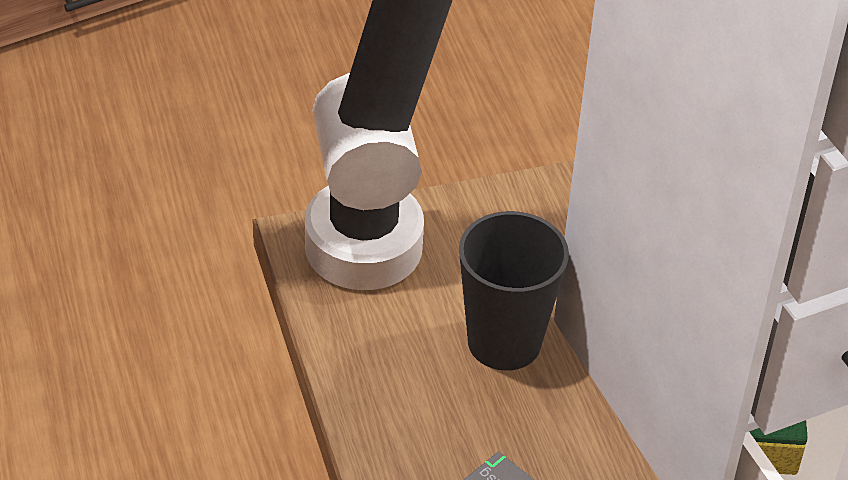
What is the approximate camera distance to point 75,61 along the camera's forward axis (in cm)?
274.0

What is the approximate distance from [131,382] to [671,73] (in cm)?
137.4

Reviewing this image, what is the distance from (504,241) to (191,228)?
49.71 inches

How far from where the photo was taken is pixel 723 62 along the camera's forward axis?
3.417 ft

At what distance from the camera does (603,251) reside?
1.253 meters

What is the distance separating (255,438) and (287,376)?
98mm

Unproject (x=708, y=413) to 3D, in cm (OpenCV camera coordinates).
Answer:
(16.6, 10.1, 118.0)

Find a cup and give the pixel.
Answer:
[510, 262]

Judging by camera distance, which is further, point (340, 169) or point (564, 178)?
point (564, 178)

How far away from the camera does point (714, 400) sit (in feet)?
3.831

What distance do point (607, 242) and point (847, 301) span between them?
19.7 centimetres

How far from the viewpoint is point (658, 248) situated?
117.8cm

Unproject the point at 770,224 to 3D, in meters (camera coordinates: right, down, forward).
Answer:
(0.179, -0.008, 1.045)

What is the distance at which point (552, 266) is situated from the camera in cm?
131.0

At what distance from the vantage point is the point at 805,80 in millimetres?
971

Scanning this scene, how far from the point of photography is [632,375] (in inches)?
49.90

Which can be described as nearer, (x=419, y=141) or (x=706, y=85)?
(x=706, y=85)

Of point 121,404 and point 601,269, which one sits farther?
point 121,404
